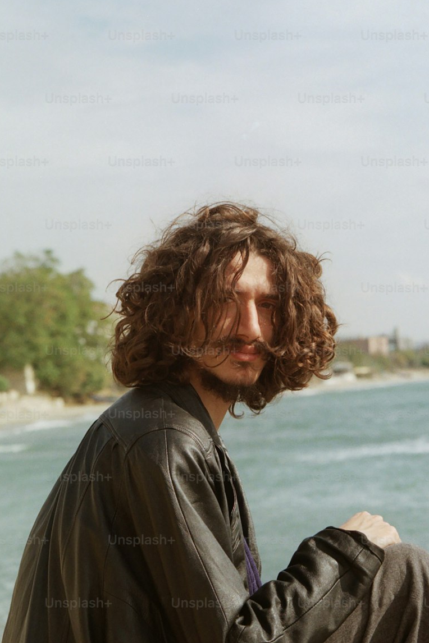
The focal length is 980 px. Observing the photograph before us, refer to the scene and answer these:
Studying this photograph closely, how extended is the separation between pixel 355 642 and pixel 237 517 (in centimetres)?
35

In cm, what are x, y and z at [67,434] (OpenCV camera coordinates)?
(-768, 592, 5136)

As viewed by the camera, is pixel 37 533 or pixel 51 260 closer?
pixel 37 533

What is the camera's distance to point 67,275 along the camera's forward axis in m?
65.7

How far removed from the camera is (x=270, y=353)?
7.77 ft

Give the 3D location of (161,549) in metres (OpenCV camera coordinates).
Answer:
(-0.10, 0.42, 1.82)

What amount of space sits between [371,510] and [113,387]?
28.8 metres

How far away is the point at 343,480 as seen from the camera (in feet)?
123

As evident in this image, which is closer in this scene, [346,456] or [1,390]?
[346,456]

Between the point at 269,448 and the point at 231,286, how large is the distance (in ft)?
151

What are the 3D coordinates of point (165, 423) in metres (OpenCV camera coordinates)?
(-0.10, 0.20, 1.93)

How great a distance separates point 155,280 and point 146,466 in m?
0.64

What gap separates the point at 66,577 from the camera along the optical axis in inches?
75.3

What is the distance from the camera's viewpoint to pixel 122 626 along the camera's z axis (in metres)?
1.82

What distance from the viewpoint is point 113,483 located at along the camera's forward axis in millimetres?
1903

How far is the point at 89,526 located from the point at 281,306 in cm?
75

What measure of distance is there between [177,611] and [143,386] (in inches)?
21.8

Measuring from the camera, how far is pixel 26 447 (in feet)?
156

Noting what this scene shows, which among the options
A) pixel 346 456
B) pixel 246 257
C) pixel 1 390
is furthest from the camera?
pixel 1 390

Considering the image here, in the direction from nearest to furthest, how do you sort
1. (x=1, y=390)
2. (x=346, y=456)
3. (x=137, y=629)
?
1. (x=137, y=629)
2. (x=346, y=456)
3. (x=1, y=390)

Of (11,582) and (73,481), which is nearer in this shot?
(73,481)

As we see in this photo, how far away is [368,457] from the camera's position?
143 feet

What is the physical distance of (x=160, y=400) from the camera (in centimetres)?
204
